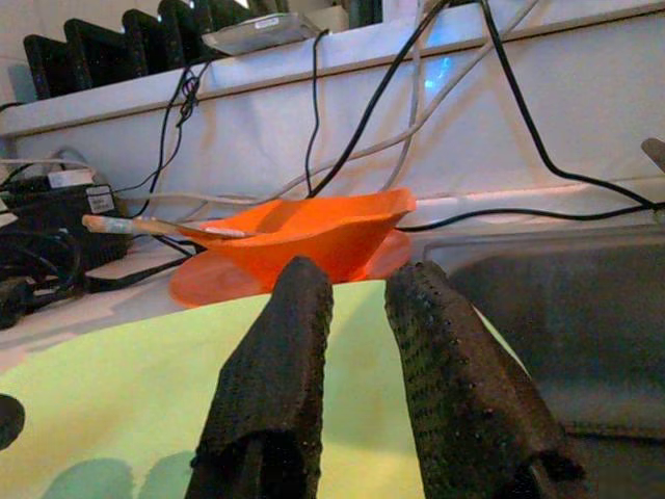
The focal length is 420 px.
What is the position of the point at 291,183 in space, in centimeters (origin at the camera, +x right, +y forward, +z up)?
(-5.3, 52.9, 8.0)

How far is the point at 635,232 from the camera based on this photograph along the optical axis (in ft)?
1.27

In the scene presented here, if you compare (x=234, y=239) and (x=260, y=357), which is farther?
(x=234, y=239)

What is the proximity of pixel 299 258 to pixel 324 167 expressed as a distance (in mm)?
433

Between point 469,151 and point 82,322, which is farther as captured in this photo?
point 469,151

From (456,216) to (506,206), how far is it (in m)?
0.06

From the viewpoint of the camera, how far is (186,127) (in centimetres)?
58.1

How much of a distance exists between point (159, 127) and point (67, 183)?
14.4 centimetres

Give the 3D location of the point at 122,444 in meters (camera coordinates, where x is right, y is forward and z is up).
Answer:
(-0.081, 0.157, -0.076)

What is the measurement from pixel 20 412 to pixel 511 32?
49.3 cm

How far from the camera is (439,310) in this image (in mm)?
75

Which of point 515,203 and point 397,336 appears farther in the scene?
point 515,203

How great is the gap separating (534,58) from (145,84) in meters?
0.48

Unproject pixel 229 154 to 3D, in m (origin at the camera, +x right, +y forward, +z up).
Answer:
(-0.143, 0.570, 0.127)

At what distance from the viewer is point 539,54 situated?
438 mm

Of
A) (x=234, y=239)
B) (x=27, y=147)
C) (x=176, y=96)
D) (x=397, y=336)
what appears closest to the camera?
(x=397, y=336)

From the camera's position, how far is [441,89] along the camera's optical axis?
0.42 metres

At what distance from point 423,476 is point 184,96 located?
57.3 cm

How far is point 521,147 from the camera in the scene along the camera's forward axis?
0.47 meters

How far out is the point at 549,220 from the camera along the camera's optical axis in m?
0.46

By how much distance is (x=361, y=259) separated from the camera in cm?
32.9

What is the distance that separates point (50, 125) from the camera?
2.069ft

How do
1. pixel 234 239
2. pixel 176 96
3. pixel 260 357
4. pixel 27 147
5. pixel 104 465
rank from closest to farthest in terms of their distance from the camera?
1. pixel 260 357
2. pixel 104 465
3. pixel 234 239
4. pixel 176 96
5. pixel 27 147
